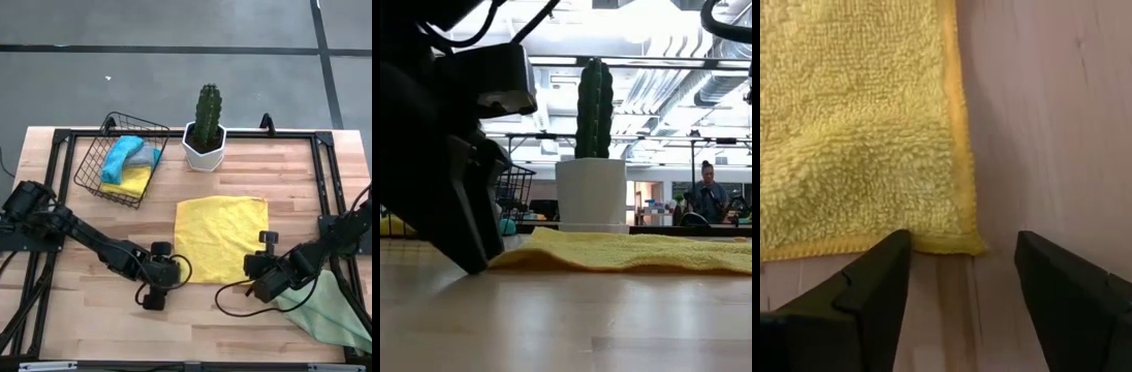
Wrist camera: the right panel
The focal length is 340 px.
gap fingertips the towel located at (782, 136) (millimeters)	70
